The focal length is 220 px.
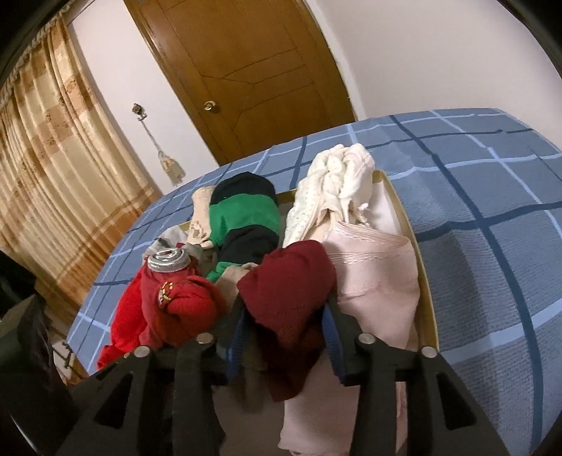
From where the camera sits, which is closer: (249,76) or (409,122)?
(409,122)

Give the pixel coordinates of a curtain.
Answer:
(42,146)

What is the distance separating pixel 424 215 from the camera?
0.530 ft

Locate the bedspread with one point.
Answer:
(491,217)

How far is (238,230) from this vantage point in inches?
6.29

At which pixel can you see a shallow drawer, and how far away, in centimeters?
(423,280), 10.6 centimeters

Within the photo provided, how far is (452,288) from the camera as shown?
0.110 m

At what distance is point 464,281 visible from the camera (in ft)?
0.354

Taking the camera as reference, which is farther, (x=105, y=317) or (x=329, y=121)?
(x=329, y=121)

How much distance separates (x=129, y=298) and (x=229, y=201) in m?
0.138

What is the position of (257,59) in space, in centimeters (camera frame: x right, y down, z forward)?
(-14.3, -101.7, 88.8)

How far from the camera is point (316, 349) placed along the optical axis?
0.316 ft

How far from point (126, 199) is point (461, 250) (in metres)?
1.429

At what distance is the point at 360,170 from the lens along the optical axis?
0.150 meters

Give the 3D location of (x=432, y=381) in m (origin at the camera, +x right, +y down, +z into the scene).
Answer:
(0.048, 0.045, 0.046)

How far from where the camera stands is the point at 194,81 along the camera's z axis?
2.980 feet

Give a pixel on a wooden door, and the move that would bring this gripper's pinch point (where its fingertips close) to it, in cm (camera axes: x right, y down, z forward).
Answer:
(245,70), offset (-21.4, -100.0, 79.5)

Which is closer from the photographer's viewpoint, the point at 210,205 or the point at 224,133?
the point at 210,205

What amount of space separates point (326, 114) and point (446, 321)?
1337 millimetres

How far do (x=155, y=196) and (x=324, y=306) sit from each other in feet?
4.581

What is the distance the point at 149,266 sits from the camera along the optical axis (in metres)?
0.148
